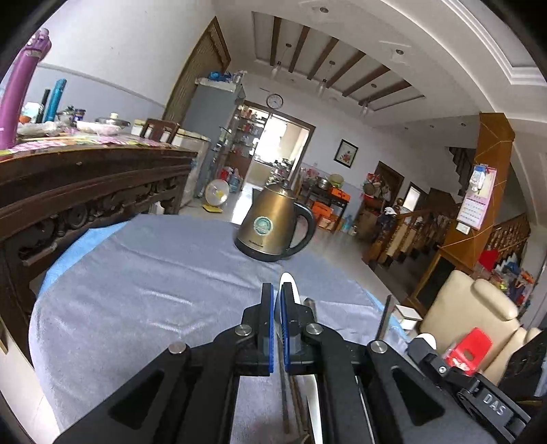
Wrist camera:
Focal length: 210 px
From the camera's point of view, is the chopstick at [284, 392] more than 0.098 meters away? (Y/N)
Y
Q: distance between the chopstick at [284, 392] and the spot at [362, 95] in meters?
Approx. 4.37 meters
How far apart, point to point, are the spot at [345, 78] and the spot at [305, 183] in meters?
Approx. 2.35 meters
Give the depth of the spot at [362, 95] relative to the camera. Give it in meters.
Approx. 3.08 meters
